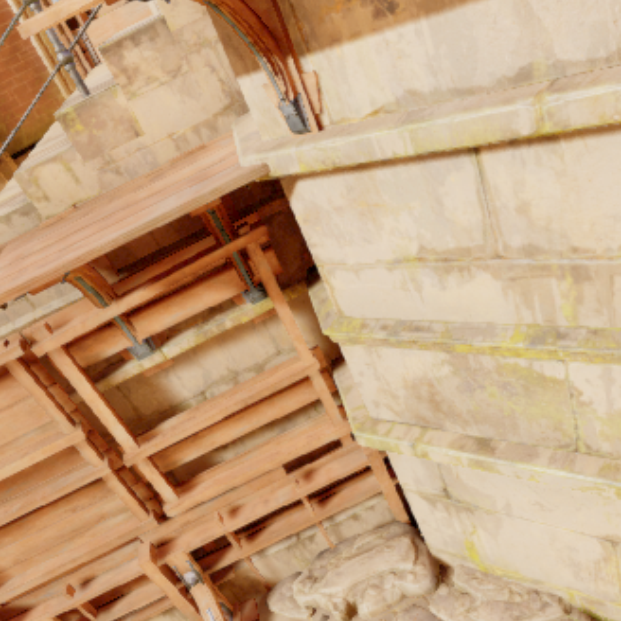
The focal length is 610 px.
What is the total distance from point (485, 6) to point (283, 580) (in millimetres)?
5329

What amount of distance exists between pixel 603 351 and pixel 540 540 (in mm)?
2065

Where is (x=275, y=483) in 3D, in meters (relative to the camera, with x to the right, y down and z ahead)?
(-0.34, 1.68, 5.64)

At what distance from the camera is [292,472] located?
568cm

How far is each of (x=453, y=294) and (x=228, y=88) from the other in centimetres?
225

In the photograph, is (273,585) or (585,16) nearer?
(585,16)

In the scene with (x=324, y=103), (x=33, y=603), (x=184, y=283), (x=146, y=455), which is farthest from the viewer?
(x=33, y=603)

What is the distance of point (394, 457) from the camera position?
481 centimetres

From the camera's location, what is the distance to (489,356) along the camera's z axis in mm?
3581

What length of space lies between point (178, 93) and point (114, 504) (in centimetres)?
355

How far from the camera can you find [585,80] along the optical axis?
246cm

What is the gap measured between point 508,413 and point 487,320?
0.68m

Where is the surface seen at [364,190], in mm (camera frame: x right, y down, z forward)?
(300, -638, 3489)

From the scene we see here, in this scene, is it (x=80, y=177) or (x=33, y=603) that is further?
(x=33, y=603)

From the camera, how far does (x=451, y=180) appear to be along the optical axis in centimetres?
314

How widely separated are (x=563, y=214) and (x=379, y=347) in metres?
1.55

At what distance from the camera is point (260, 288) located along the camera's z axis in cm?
498

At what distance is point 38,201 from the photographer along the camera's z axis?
4.54m

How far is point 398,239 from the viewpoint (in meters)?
3.55

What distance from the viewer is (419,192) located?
3290mm

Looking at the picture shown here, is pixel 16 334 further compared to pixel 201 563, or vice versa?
pixel 201 563

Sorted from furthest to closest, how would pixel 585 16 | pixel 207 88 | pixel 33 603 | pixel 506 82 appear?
pixel 33 603, pixel 207 88, pixel 506 82, pixel 585 16

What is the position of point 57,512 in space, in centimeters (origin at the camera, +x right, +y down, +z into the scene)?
(-233, 187, 538)
